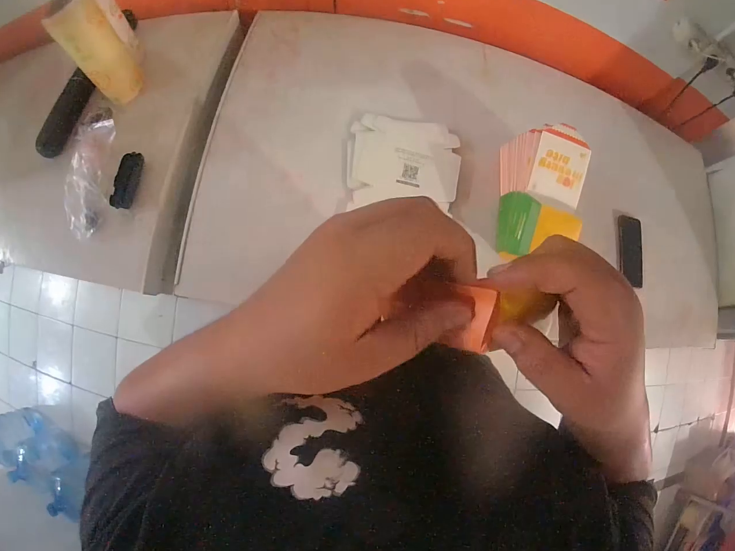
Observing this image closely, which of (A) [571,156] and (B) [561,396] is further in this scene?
(A) [571,156]

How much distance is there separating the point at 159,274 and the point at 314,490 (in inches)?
22.47

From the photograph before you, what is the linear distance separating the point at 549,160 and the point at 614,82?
0.556 metres

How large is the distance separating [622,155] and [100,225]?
3.857 feet

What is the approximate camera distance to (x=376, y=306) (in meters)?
0.169

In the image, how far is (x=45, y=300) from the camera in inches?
51.46

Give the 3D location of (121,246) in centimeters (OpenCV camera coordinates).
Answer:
(-46.6, -5.7, 55.5)

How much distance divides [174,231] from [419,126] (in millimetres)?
512

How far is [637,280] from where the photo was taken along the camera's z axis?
662 millimetres

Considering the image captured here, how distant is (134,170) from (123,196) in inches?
2.12

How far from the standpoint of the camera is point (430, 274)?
169 millimetres

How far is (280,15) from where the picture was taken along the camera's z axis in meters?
0.664

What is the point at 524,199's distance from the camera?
21.15 inches

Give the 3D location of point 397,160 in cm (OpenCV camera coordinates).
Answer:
(5.4, -20.5, 60.9)

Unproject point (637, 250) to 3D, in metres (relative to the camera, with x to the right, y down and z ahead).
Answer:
(0.638, -0.062, 0.661)

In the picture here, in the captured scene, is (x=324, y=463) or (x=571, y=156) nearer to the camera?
(x=324, y=463)

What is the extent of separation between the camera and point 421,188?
0.601 m

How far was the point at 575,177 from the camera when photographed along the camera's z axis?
1.694 feet

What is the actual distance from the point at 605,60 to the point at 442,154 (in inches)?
26.22

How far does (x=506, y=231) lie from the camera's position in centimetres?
57.8
